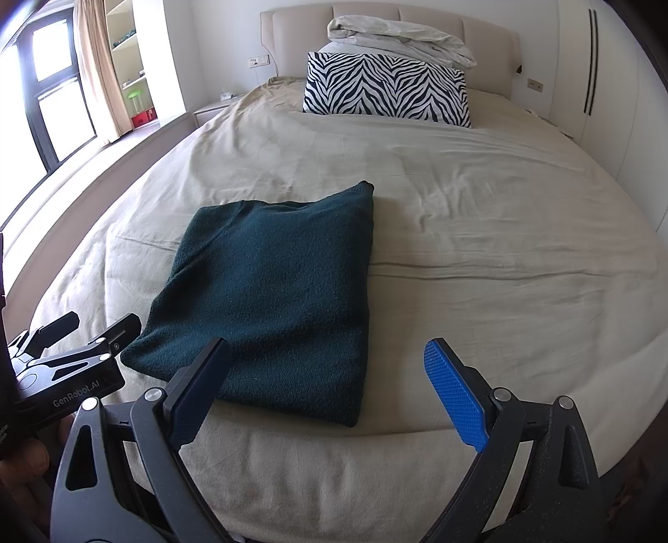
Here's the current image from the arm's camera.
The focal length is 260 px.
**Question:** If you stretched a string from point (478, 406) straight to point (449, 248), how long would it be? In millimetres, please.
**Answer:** 325 mm

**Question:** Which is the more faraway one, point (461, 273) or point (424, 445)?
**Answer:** point (461, 273)

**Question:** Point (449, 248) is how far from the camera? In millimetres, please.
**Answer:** 350 mm

